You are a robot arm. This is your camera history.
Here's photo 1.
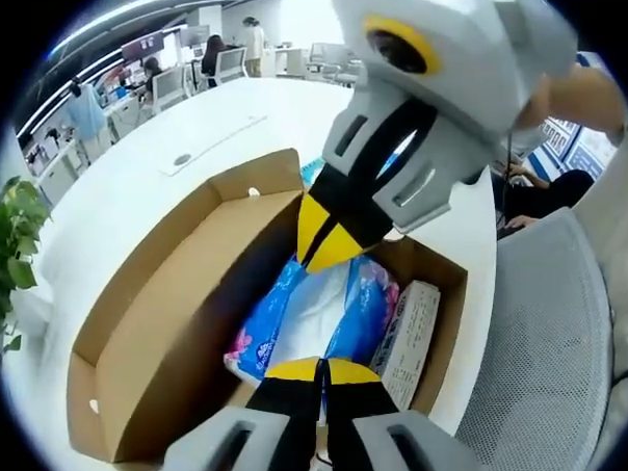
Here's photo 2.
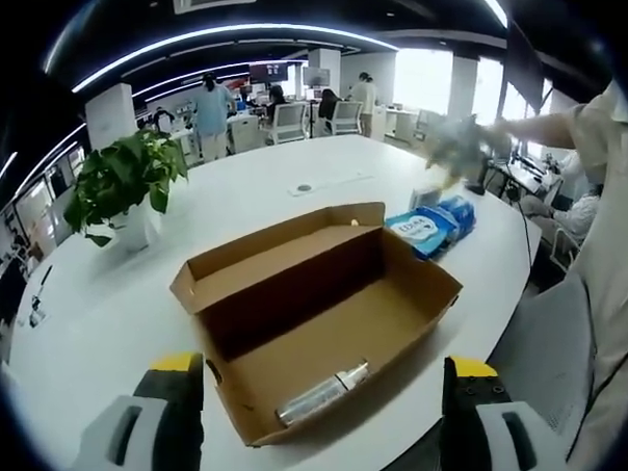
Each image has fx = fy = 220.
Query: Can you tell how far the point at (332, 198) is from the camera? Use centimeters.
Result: Roughly 58.2 centimeters
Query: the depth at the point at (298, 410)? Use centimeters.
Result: Roughly 17.3 centimeters
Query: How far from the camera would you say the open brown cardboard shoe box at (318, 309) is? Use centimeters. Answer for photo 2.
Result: Roughly 31.1 centimeters
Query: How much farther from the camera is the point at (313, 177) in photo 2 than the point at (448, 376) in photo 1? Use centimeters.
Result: 54.0 centimeters
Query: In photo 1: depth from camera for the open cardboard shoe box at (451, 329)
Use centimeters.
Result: Roughly 12.0 centimeters
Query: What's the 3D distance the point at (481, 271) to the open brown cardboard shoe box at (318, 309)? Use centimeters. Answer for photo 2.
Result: Roughly 34.8 centimeters
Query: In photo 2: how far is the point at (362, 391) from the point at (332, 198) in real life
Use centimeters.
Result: Roughly 46.9 centimeters
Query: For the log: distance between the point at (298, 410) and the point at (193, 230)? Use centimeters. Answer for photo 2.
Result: Roughly 47.3 centimeters
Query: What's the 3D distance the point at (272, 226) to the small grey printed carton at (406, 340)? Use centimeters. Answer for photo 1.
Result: Roughly 12.8 centimeters
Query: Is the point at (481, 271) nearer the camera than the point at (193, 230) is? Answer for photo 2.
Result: Yes
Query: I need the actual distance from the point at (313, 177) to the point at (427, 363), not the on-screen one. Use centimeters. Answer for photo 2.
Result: Roughly 61.3 centimeters
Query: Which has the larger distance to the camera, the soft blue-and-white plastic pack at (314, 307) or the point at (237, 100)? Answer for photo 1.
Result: The point at (237, 100)
